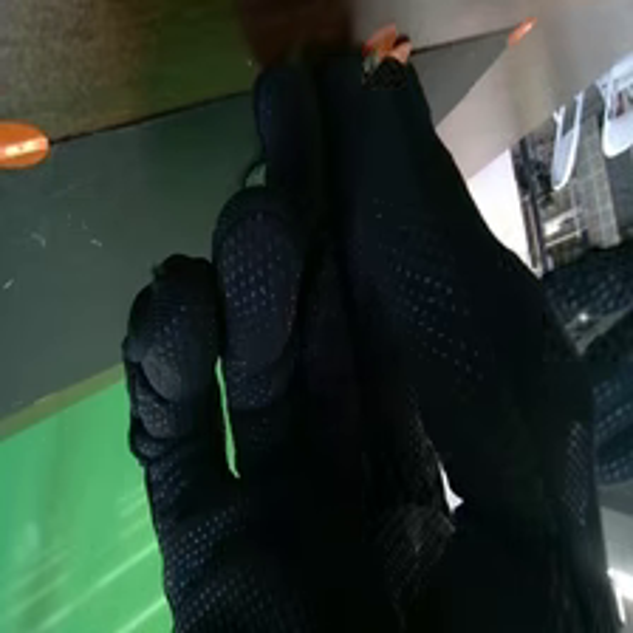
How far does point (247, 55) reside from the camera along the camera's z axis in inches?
3.71
